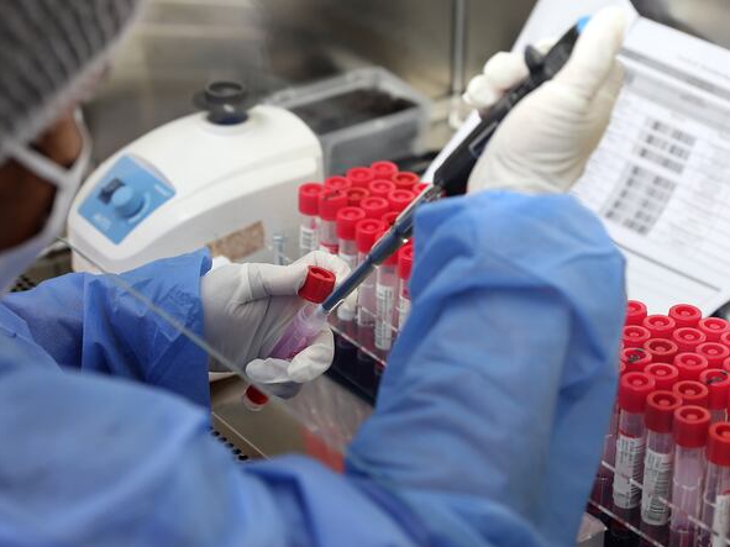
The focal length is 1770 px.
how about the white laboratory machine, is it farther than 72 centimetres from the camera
yes

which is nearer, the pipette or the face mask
the face mask

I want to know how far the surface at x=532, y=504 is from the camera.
105.2 centimetres

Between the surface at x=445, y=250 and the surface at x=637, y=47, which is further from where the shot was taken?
the surface at x=637, y=47

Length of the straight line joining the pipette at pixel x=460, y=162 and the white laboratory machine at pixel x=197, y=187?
42.0 centimetres

